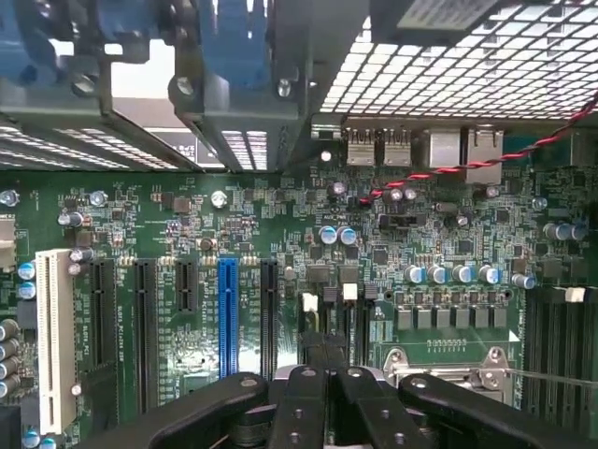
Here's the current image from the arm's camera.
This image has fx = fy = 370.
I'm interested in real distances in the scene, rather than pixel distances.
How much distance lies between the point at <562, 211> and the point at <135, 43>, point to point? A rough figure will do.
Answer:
Straight-line distance, the point at <562, 211> to the point at <135, 43>: 222 millimeters.
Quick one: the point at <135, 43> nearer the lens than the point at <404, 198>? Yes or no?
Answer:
Yes
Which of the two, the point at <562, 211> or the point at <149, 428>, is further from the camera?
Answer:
Between the point at <562, 211> and the point at <149, 428>, the more distant from the lens is the point at <562, 211>.
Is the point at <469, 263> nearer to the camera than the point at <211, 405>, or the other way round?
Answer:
For the point at <211, 405> versus the point at <469, 263>, closer to the camera is the point at <211, 405>.
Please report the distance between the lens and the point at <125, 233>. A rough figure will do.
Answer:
The depth of the point at <125, 233> is 182 millimeters.
